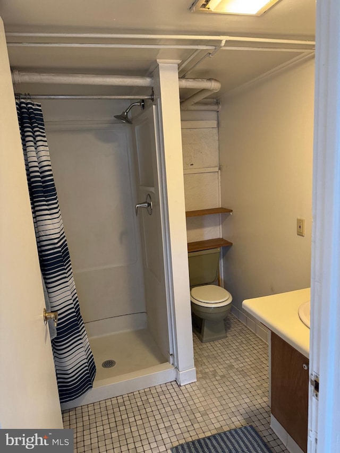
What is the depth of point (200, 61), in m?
1.714
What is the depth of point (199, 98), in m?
2.494
